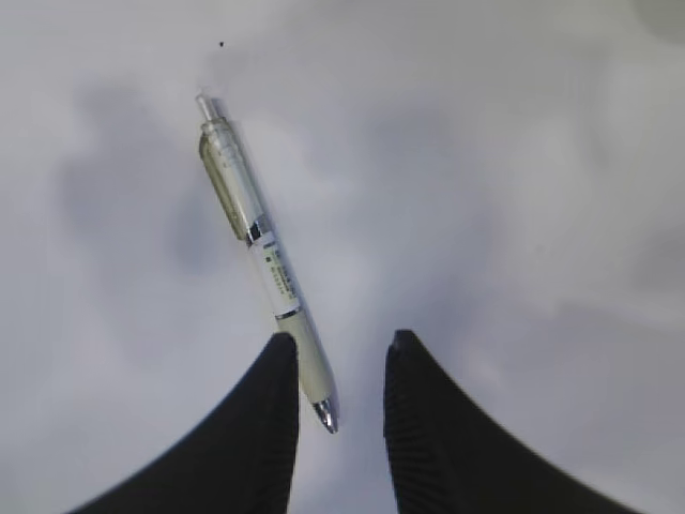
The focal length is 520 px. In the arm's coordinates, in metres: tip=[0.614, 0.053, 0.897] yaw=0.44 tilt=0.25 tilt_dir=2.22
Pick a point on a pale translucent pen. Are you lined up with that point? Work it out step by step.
Pale translucent pen: at (225, 161)
Where the gripper would land: (347, 253)
Offset right in the picture ≈ -0.051 m
Offset up in the picture ≈ 0.038 m
Picture right, in the arm's axes = (cos(yaw), sin(yaw)) = (cos(0.44), sin(0.44)) = (0.905, 0.426)
Picture up, in the arm's axes = (-sin(yaw), cos(yaw)) = (-0.426, 0.905)
Move = offset right × picture right + offset up × picture up = -0.051 × (0.905, 0.426) + 0.038 × (-0.426, 0.905) = (-0.062, 0.013) m
Goal = tip + move = (0.614, 0.053) + (-0.062, 0.013) = (0.552, 0.066) m
Distance to move = √((-0.062)² + 0.013²) = 0.063 m
Lined up (within 0.02 m)? 0.063 ≥ 0.02, so no
